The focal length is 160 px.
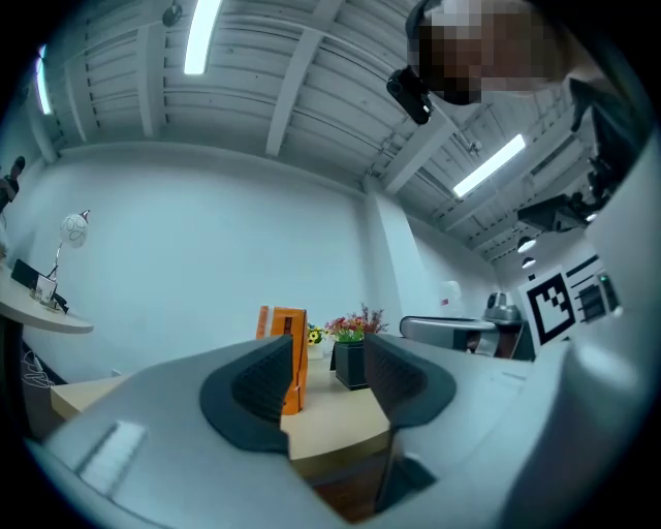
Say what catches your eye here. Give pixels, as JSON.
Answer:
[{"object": "tall orange cardboard tissue box", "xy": [283, 320]}]

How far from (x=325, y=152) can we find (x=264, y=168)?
82.4 centimetres

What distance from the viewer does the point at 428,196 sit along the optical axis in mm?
2426

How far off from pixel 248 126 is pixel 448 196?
335.6cm

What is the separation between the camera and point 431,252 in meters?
2.319

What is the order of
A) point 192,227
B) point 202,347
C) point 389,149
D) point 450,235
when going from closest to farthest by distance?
1. point 202,347
2. point 192,227
3. point 389,149
4. point 450,235

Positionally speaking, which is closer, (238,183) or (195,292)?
(195,292)

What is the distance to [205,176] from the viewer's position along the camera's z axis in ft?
4.005

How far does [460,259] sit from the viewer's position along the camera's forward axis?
9.165ft

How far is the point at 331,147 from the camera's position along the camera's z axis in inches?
68.83

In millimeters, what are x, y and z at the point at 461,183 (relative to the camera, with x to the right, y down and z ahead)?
(1755, -1062, 1592)

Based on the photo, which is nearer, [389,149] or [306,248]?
[306,248]

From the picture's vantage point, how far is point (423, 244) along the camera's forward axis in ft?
7.596

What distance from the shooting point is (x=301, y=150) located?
1.766 m

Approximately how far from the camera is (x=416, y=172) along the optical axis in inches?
79.08

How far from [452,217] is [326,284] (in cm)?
306.6

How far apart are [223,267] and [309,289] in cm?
71.6

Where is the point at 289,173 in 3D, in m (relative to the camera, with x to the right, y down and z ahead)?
(-0.483, -1.073, 1.688)
